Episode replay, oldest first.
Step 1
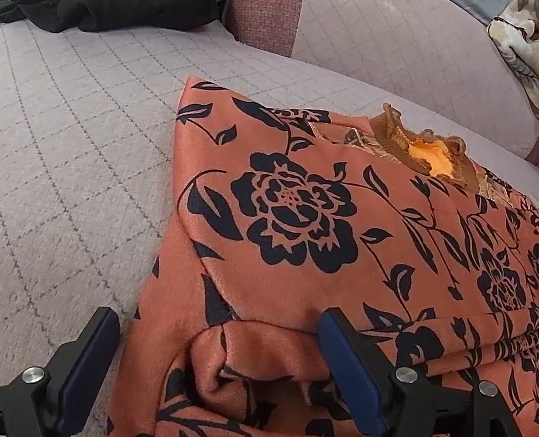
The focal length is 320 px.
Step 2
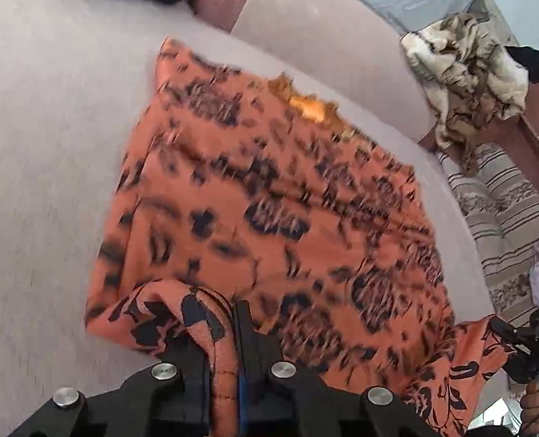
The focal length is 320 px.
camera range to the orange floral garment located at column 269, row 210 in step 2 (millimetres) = 267
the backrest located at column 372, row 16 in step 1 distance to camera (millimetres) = 392
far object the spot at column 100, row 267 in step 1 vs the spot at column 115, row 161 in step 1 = spot at column 115, row 161 in step 1
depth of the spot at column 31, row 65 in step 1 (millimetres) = 216
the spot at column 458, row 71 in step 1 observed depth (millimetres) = 446
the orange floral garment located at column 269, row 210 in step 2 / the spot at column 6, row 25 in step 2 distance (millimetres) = 389
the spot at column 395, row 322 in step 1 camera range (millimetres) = 130
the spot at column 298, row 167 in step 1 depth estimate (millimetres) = 181
